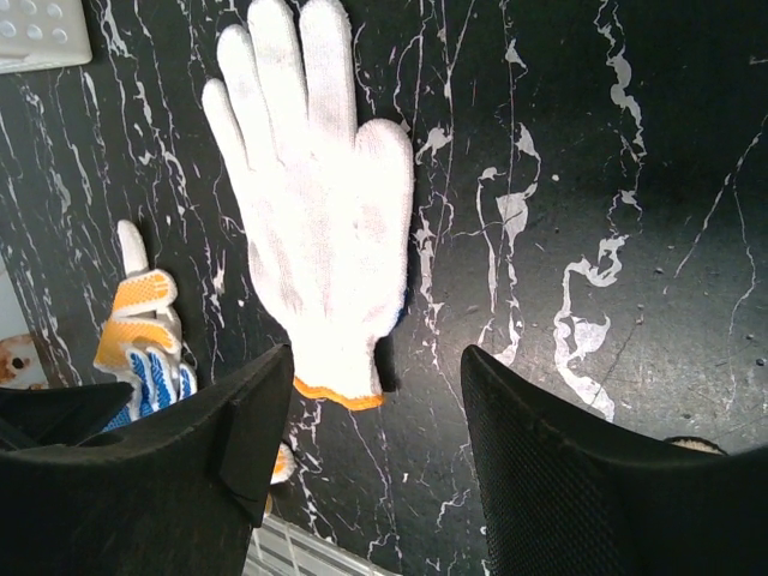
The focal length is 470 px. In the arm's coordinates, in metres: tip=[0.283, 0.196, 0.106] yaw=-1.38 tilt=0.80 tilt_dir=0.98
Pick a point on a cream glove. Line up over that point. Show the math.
Cream glove: at (321, 185)
Where the gripper would land: (494, 283)
Gap right in the picture ≈ -0.097 m
Gap up in the picture ≈ 0.039 m
Picture right, in the arm's axes = (cos(yaw), sin(yaw)) = (cos(-1.38), sin(-1.38)) = (0.190, -0.982)
Picture up, in the arm's axes = (-sin(yaw), cos(yaw)) = (0.982, 0.190)
Move = gap right × picture right + gap up × picture up = -0.097 × (0.190, -0.982) + 0.039 × (0.982, 0.190) = (0.020, 0.103) m
Goal = tip + move = (0.283, 0.196) + (0.020, 0.103) = (0.303, 0.299) m
Distance to move = √(0.020² + 0.103²) = 0.105 m
Lined up before moving (within 0.02 m)? 0.105 ≥ 0.02, so no
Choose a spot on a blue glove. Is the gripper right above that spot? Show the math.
Blue glove: at (161, 387)
Where the gripper would land: (494, 283)
Gap right in the picture ≈ -0.288 m
Gap up in the picture ≈ -0.146 m
Picture right, in the arm's axes = (cos(yaw), sin(yaw)) = (cos(-1.38), sin(-1.38)) = (0.190, -0.982)
Picture up, in the arm's axes = (-sin(yaw), cos(yaw)) = (0.982, 0.190)
Move = gap right × picture right + gap up × picture up = -0.288 × (0.190, -0.982) + (-0.146) × (0.982, 0.190) = (-0.198, 0.255) m
Goal = tip + move = (0.283, 0.196) + (-0.198, 0.255) = (0.085, 0.451) m
Distance to move = √((-0.198)² + 0.255²) = 0.323 m
Lined up (within 0.02 m)? 0.323 ≥ 0.02, so no
